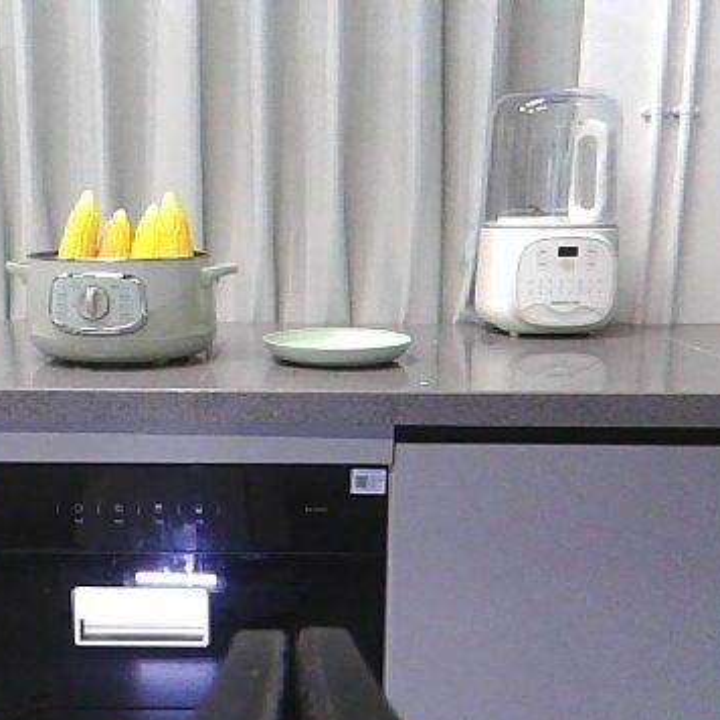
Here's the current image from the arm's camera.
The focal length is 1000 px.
Estimate the actual length of the white blender. Report lengths in feet. Format: JSON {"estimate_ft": 1.2}
